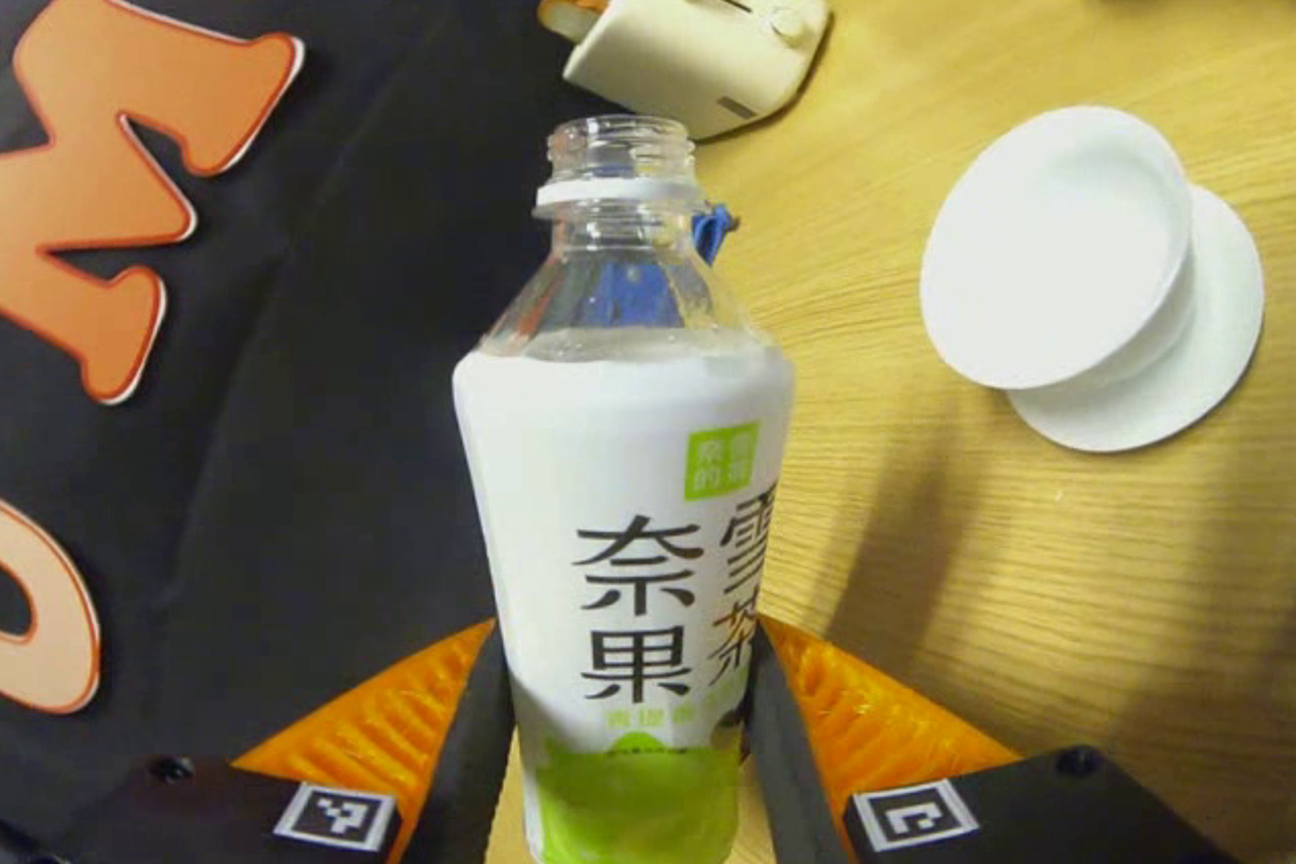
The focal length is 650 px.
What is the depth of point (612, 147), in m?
0.098
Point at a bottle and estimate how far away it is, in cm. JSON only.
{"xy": [620, 510], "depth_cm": 9.1}
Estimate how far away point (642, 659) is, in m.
0.097
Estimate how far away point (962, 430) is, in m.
0.177
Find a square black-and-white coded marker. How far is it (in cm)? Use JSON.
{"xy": [335, 818], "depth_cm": 5.9}
